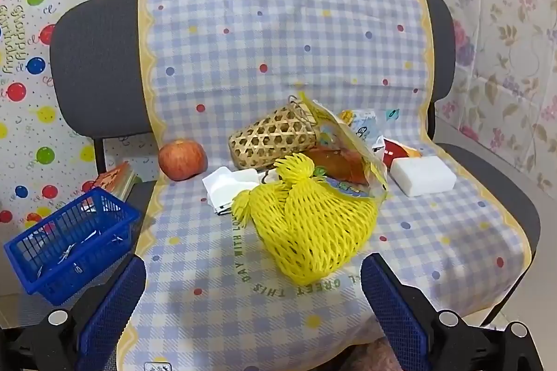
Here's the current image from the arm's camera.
the apple z-depth = 46.9 centimeters
estimated 3D distance, the apple at x=182, y=158 to the checked blue cloth at x=296, y=49 = 27.2 centimeters
breadth of the apple = 8.1 centimeters
the woven bamboo basket at x=272, y=137–the white sponge block at x=424, y=175 distance = 25.0 centimeters
